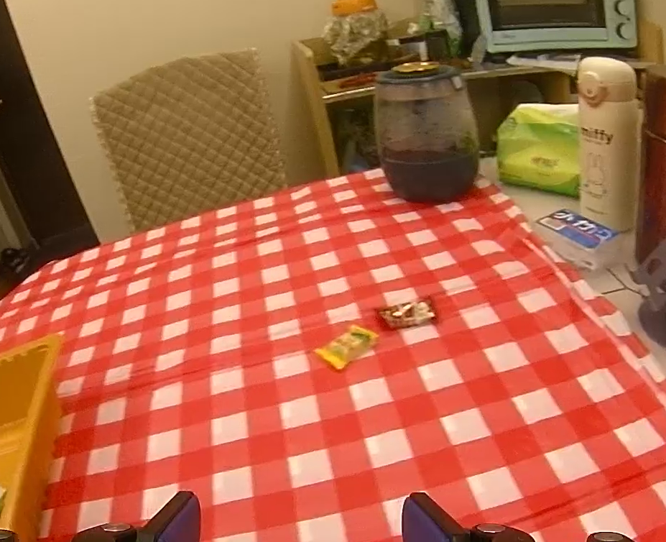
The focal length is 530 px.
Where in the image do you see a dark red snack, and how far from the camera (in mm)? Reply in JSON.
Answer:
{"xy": [405, 314], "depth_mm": 459}

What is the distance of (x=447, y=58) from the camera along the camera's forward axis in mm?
1265

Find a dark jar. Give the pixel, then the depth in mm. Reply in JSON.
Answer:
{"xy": [425, 129], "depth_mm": 621}

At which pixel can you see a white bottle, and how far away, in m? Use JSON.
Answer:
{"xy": [605, 136], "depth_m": 0.495}

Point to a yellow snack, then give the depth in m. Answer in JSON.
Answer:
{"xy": [346, 346], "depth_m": 0.437}

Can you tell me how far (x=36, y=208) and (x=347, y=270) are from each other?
3.255 meters

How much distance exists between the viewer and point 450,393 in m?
0.382

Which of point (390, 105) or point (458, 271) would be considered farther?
point (390, 105)

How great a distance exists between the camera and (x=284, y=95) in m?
1.483

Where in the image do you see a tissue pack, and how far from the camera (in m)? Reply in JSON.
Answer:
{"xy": [540, 147], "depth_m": 0.643}

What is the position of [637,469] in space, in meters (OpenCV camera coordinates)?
(0.199, 0.118, 0.289)

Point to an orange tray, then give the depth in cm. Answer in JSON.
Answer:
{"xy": [37, 395], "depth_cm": 37.1}

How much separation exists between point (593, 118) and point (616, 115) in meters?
0.026

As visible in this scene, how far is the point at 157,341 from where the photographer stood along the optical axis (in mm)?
522

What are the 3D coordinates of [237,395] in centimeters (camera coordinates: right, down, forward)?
(-7.8, 10.1, 42.5)

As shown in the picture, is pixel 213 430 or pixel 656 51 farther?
pixel 656 51

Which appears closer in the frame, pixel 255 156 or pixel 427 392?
pixel 427 392

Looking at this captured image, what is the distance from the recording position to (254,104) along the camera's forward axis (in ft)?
4.218

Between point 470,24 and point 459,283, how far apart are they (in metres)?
1.000

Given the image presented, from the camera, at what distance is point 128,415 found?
43.0 cm

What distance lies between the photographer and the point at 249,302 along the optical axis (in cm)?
54.5

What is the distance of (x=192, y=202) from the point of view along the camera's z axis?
134.9cm

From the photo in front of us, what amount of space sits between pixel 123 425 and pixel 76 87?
1.315 meters
